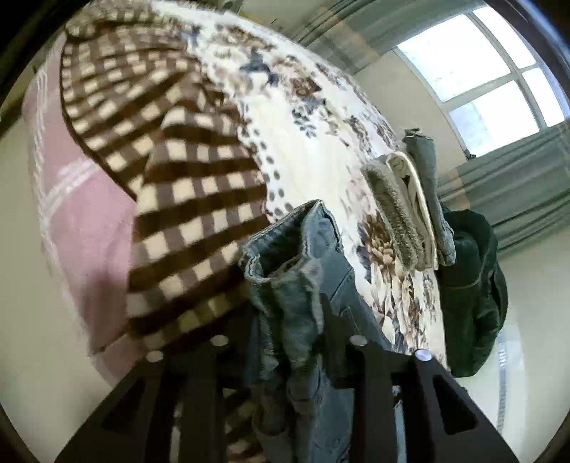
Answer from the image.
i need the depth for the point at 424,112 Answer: 133.8 cm
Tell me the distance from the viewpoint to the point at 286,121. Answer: 32.9 cm
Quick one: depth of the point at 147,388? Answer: 4.6 cm
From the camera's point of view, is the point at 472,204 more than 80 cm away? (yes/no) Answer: yes
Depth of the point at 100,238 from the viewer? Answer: 10.7 cm
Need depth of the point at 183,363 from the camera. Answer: 6.2 cm
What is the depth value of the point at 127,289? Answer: 11.4 cm
